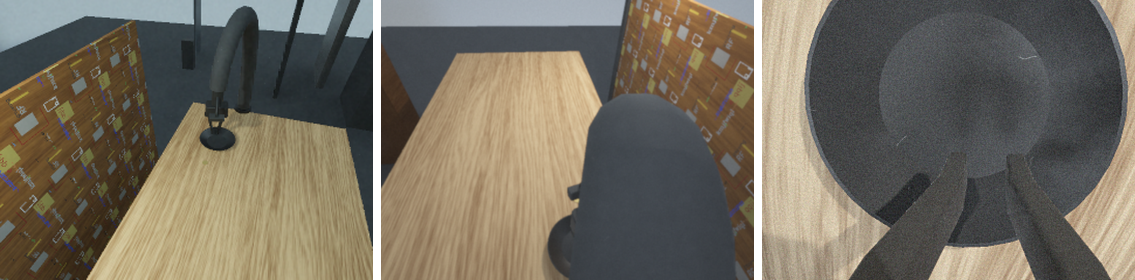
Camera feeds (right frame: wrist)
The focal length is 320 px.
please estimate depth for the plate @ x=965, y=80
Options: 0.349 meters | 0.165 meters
0.165 meters
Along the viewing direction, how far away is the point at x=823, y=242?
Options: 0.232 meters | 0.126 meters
0.232 meters
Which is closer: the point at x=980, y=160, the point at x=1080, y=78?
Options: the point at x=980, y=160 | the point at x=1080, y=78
the point at x=1080, y=78
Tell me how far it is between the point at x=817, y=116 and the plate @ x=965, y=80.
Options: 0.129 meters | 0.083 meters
0.083 meters
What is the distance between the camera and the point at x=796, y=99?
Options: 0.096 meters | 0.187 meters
0.187 meters
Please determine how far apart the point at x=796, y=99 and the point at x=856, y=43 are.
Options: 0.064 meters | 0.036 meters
0.064 meters
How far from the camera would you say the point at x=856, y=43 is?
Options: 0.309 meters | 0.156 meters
0.156 meters
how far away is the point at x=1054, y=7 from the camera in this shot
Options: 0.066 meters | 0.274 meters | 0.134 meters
0.134 meters
